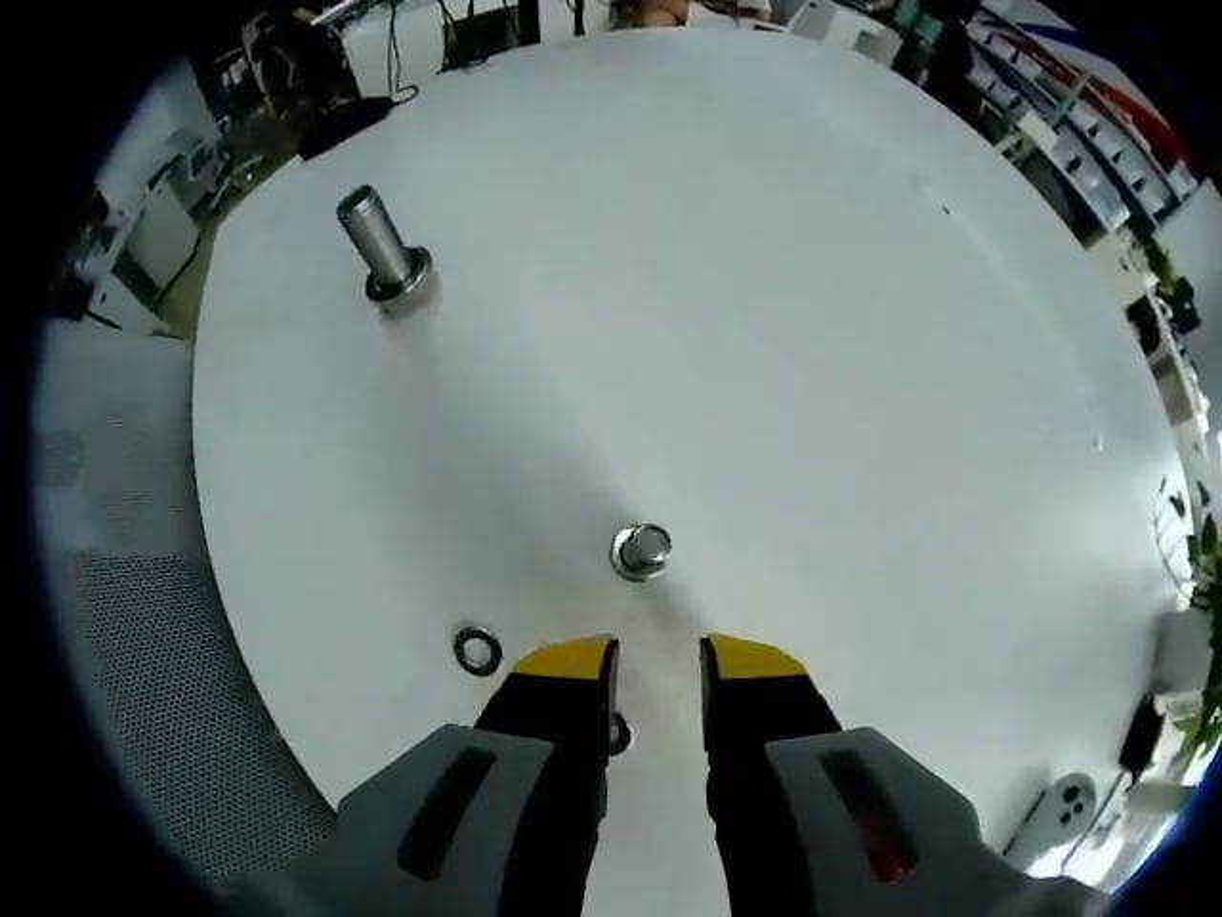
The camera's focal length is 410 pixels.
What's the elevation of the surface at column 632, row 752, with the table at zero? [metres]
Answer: 0.000 m
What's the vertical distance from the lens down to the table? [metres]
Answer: 0.143 m
